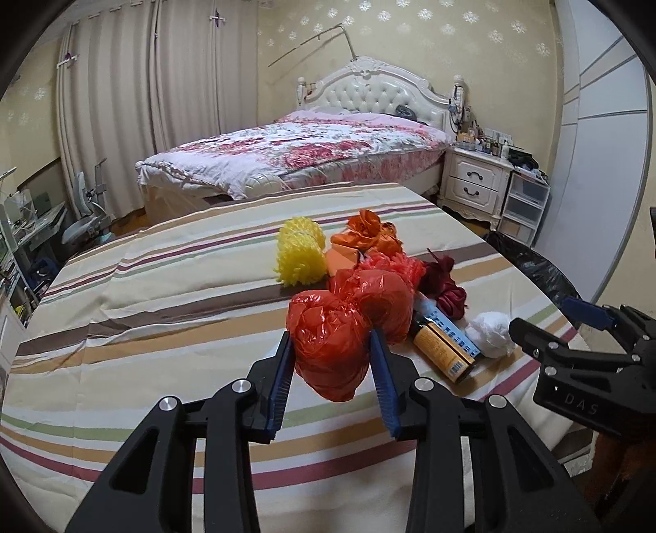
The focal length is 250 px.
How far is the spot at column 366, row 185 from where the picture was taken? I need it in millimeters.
It's roughly 485mm from the lens.
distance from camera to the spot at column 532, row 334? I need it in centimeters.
I'd say 11.8cm.
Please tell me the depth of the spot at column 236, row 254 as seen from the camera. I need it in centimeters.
It's 30.1cm away.
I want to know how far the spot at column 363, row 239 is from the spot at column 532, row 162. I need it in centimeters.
approx 189.3cm
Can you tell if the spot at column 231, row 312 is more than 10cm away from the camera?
Yep.
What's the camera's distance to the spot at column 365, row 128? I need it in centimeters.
Estimated at 148.8cm.
